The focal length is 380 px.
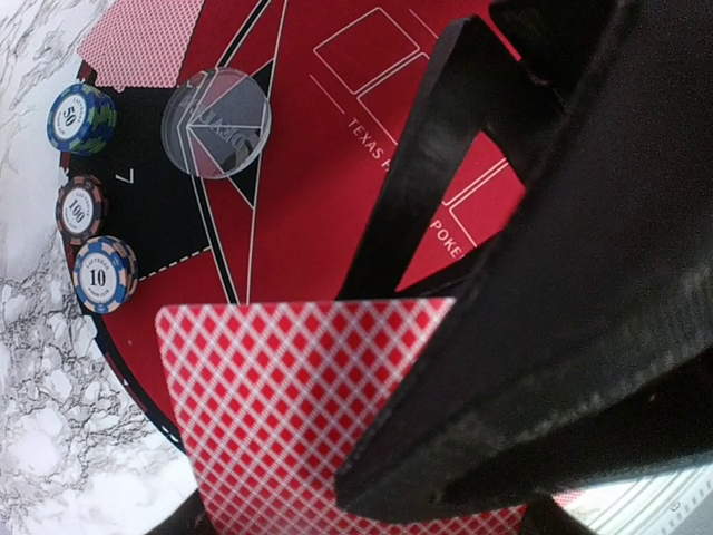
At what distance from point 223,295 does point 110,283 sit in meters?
0.07

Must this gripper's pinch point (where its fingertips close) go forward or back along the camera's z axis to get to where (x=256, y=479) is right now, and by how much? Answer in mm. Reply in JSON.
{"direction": "back", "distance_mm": 34}

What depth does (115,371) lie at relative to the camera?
0.20 meters

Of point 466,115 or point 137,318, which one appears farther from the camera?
point 137,318

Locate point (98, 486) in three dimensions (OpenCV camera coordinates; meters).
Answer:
(-0.208, 0.166, 0.212)

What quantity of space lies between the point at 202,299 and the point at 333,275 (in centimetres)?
7.4

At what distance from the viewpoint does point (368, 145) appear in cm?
18.2

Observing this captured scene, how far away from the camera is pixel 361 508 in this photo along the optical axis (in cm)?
5.0

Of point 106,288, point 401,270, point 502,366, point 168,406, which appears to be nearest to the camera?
point 502,366

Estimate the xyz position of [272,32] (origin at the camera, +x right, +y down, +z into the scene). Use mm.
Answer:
(-50, -133, 173)

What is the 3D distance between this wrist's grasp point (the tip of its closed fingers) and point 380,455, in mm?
59

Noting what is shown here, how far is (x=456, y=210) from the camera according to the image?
186mm

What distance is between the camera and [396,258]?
83 millimetres

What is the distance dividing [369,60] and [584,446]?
0.19 meters

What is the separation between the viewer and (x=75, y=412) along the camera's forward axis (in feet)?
0.67

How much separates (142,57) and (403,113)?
0.16 m

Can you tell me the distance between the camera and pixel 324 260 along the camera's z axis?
18.9 cm

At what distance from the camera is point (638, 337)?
21 millimetres

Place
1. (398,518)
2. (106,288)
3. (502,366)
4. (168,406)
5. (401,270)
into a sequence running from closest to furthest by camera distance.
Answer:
(502,366)
(398,518)
(401,270)
(106,288)
(168,406)

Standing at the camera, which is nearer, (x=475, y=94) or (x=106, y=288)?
(x=475, y=94)

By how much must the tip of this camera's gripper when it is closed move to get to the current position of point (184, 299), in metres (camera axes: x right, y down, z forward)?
(-0.100, -0.040, 0.098)

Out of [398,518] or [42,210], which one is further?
[42,210]

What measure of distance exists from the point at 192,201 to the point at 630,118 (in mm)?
199

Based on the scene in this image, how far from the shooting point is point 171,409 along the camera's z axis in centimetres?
20.0

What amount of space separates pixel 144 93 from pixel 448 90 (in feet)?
0.64

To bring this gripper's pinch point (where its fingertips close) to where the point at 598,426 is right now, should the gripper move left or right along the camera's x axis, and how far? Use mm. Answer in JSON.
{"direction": "right", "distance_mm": 33}

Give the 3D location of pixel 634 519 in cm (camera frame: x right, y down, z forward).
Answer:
(24.0, 21.6, 22.4)
